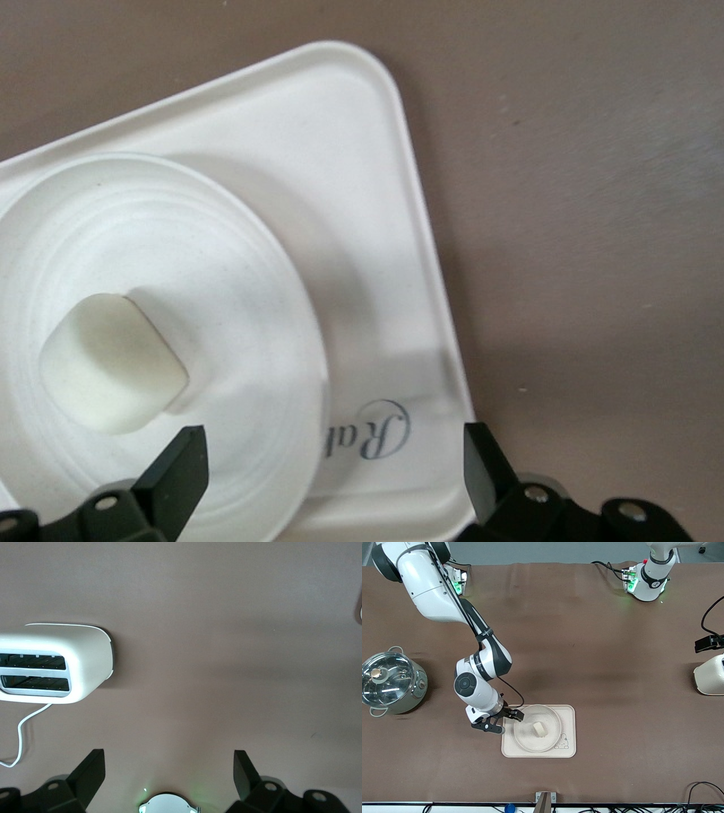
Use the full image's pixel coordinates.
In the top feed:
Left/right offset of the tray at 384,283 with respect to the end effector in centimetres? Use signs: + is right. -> 2.0
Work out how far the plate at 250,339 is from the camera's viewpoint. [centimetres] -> 20.9
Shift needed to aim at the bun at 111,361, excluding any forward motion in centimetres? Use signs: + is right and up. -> [-9.6, 2.0]
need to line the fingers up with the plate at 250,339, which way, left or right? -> left
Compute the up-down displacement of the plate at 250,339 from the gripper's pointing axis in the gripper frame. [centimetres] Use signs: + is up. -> 2.3
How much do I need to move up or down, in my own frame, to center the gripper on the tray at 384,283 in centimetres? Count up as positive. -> 5.1
